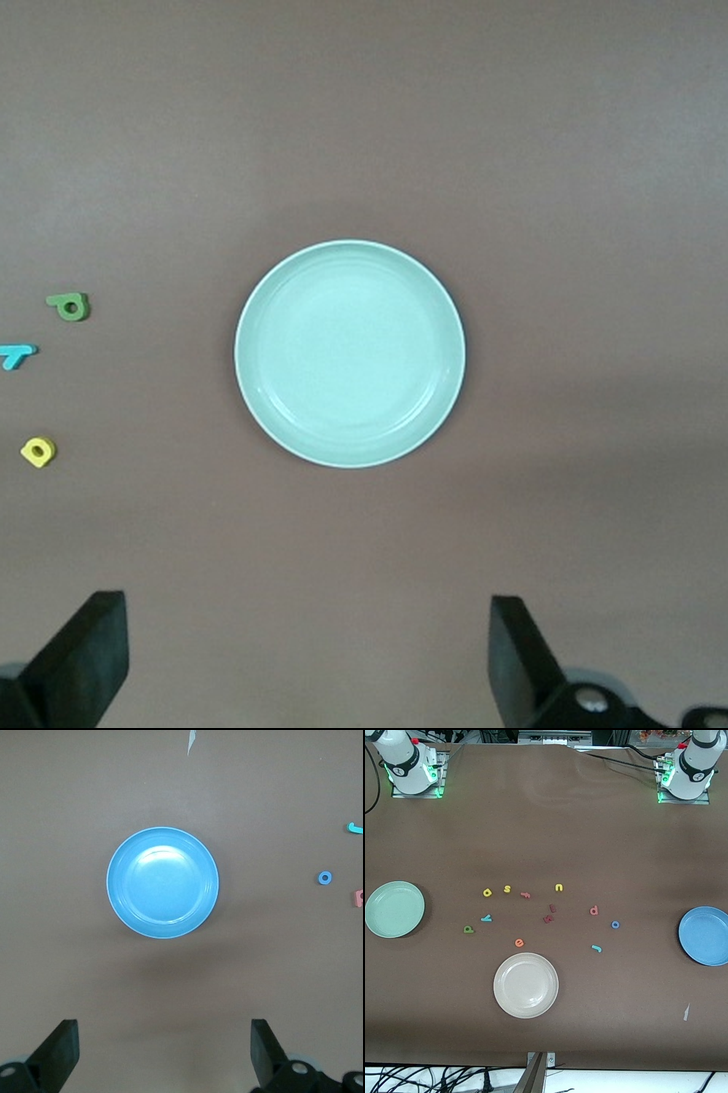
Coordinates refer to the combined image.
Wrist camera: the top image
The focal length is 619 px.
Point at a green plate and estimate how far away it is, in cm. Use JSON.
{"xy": [347, 356], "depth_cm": 55.1}
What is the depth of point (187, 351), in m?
0.56
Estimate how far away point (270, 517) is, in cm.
58.7
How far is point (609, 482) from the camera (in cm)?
57.7
